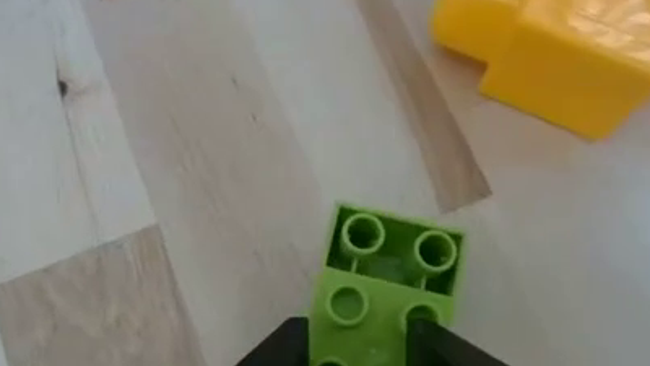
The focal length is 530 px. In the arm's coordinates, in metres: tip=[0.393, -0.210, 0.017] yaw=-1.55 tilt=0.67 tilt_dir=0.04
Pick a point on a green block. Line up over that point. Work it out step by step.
Green block: pixel (379, 339)
Going straight down, the gripper lands at: (362, 345)
Offset right in the picture: about 0.003 m
Offset up in the picture: about 0.001 m
Picture right, in the arm's axes = (cos(yaw), sin(yaw)) = (cos(-1.55), sin(-1.55)) = (0.021, -1.000)
Picture up, in the arm's axes = (-sin(yaw), cos(yaw)) = (1.000, 0.021)
Move = offset right * picture right + offset up * picture up = 0.003 * (0.021, -1.000) + 0.001 * (1.000, 0.021) = (0.001, -0.003) m
New position = tip + move = (0.393, -0.210) + (0.001, -0.003) = (0.394, -0.213) m
Distance to move = sqrt(0.001^2 + (-0.003)^2) = 0.003 m
Lined up already (within 0.02 m)? 0.003 < 0.02, so yes
